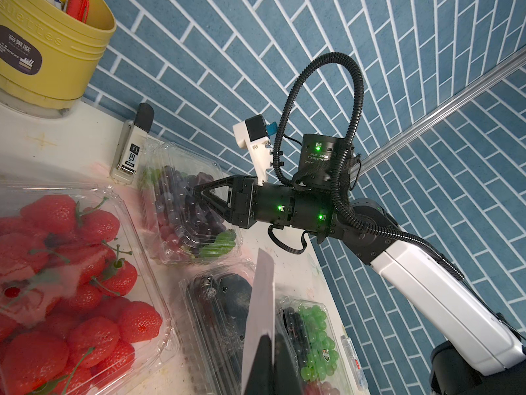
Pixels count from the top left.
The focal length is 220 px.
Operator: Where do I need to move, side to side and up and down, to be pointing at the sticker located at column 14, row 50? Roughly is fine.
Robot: Left 27 centimetres; up 13 centimetres
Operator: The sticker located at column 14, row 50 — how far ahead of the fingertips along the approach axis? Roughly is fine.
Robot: 22 centimetres
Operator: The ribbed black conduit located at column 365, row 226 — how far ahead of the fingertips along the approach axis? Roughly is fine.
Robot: 15 centimetres
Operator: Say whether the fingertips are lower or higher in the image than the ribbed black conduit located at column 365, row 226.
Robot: Lower
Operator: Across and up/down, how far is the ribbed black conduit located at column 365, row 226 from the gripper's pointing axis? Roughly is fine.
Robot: Right 10 centimetres; down 4 centimetres
